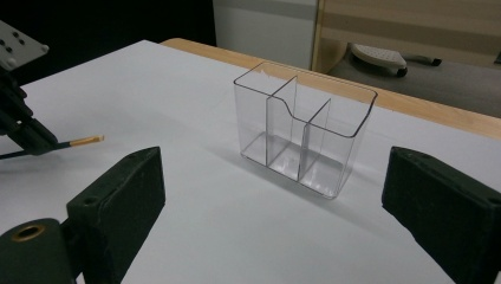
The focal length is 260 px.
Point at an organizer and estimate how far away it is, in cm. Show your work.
Position in the image: (303, 111)
Opposite edges: (276, 172), (310, 73)
Span in the image = sqrt((310 - 276)^2 + (172 - 73)^2) = 105 px
Physical span ≈ 11.5 cm
Depth = focal length * physical span / span in the image = 260 * 11.5 / 105 = 28.5 cm
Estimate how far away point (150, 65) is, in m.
0.539
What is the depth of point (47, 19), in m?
1.100
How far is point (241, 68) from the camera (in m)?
0.514
